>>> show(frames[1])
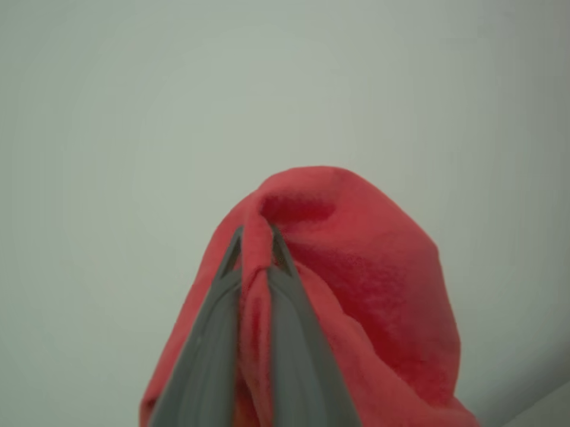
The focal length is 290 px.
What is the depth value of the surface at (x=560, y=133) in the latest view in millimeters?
586
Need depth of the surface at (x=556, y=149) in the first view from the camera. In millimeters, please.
584
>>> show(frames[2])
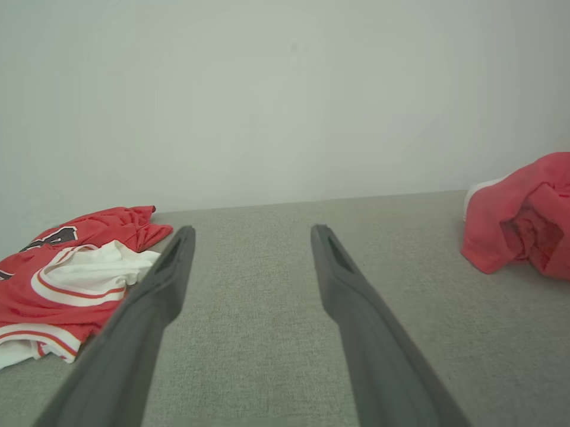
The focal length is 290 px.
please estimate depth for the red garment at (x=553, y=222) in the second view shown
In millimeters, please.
287
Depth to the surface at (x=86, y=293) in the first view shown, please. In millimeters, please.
319
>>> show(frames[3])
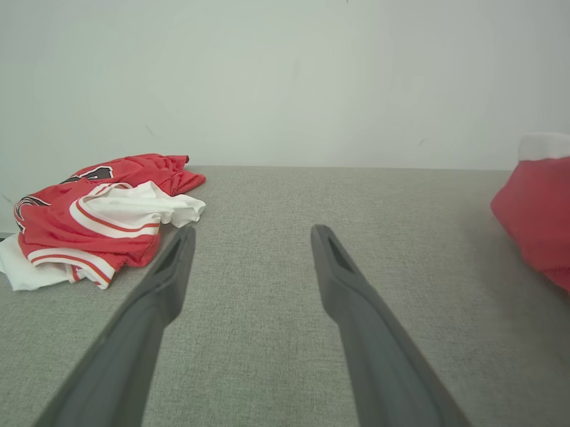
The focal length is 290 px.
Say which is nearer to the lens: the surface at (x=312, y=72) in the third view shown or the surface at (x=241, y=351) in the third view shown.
surface at (x=241, y=351) in the third view shown
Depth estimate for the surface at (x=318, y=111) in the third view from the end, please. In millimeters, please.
420
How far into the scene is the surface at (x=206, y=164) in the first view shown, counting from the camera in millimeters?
369
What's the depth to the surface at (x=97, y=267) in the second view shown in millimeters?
267
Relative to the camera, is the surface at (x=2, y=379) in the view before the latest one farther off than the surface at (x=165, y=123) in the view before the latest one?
no
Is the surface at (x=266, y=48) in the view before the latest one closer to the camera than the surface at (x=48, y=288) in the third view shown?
no
